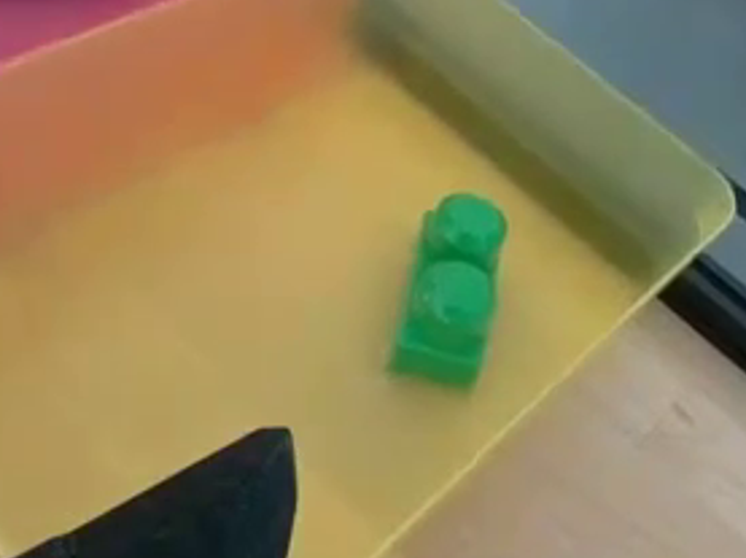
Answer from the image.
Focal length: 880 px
What is the longest measurement of the green block @ <437, 343>?
=> 64 mm
check: width of the green block @ <437, 343> < 50 mm?
=> yes
Tell me how far into the scene the green block @ <437, 343> sits, measured from the camera.
=> 297 mm
Find the distance between the yellow tray @ <84, 249> and the camera.
=> 304 mm
